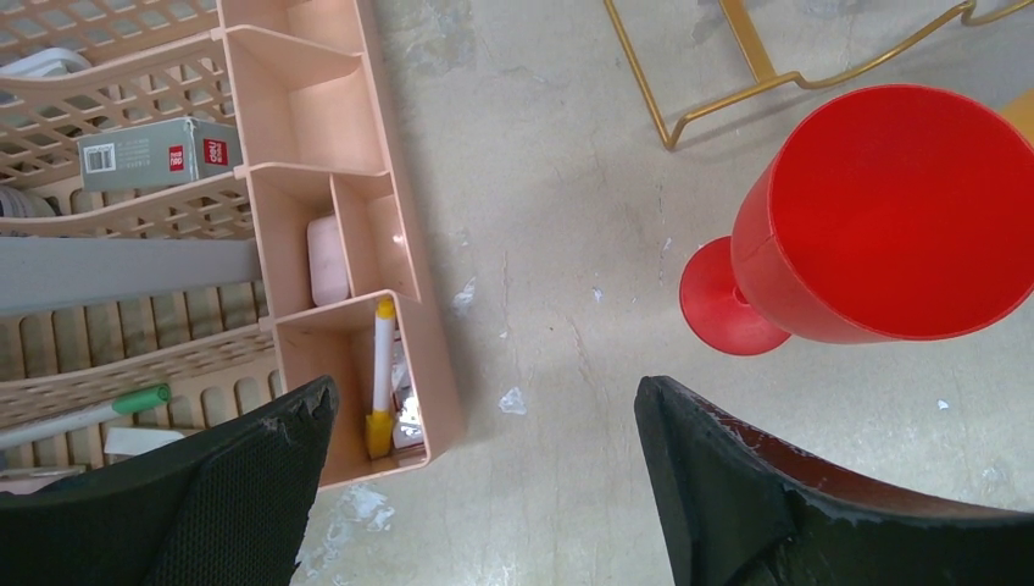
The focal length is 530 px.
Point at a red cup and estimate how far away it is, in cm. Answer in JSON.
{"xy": [877, 250], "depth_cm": 22.4}
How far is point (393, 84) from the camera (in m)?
0.360
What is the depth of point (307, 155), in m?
0.329
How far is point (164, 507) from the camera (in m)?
0.077
